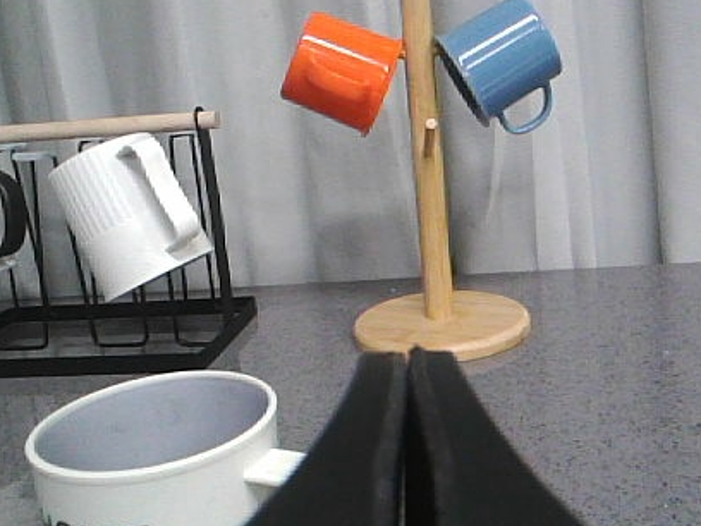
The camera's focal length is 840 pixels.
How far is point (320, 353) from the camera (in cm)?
62.3
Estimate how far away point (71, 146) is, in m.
0.67
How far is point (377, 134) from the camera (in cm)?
78.9
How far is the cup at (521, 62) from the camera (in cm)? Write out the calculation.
Physical size ~ 7.2 cm
Endpoints: (463, 95), (554, 44)
Size in the image = sqrt((554 - 463)**2 + (95 - 44)**2) = 104 px
Depth = focal length * physical size / size in the image = 840 * 7.2 / 104 = 58.2 cm
